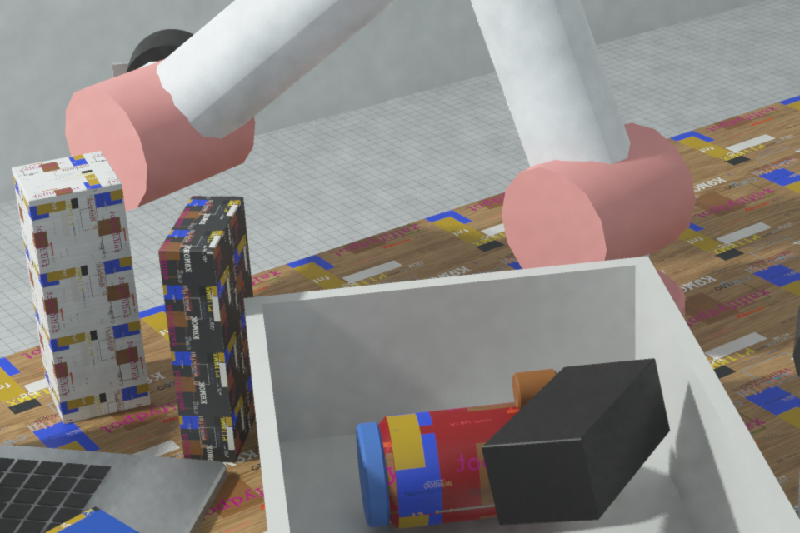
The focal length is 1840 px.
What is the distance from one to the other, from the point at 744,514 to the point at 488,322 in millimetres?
300

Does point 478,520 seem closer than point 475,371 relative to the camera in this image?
Yes

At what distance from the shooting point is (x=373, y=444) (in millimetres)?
1230

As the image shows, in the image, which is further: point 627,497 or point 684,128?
point 684,128

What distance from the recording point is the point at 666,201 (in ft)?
4.718

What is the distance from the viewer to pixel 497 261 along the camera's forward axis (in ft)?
5.387

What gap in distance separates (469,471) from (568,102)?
0.332 m

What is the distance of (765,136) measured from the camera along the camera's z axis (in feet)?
6.132

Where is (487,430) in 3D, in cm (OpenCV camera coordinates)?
(5.9, 11.0, 123.4)

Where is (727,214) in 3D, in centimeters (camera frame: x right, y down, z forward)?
(30.3, -4.8, 170.4)

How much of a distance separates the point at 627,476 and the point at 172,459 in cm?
37.0

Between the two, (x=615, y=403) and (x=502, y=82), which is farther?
(x=502, y=82)

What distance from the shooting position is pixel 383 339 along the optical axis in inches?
53.11

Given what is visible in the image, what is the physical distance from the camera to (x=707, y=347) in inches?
58.16

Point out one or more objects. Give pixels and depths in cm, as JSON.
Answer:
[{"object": "box", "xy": [577, 443], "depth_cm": 108.4}]

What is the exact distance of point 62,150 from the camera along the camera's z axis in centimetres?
380.7

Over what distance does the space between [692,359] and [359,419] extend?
11.00 inches

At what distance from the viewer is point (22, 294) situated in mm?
3388
